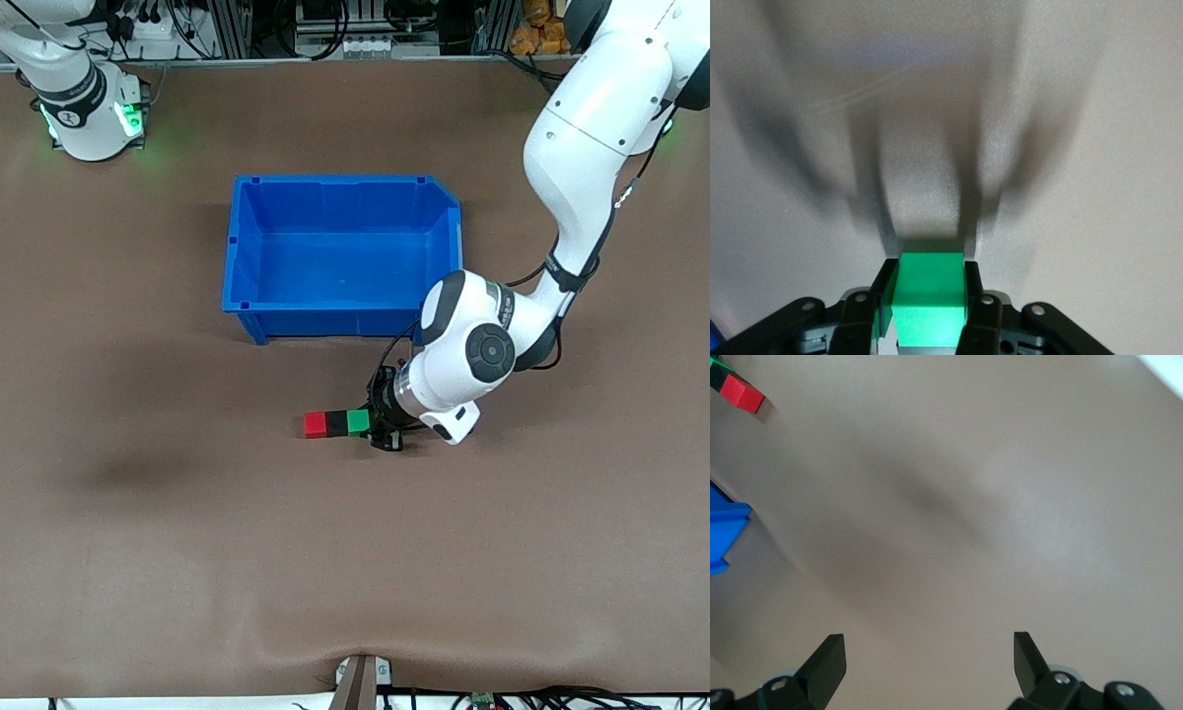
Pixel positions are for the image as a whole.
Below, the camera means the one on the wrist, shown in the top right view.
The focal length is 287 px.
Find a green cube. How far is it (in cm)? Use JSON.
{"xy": [929, 296], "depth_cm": 13.1}
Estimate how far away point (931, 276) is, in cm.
14.2
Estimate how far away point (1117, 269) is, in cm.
16.8
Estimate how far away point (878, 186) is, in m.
0.141
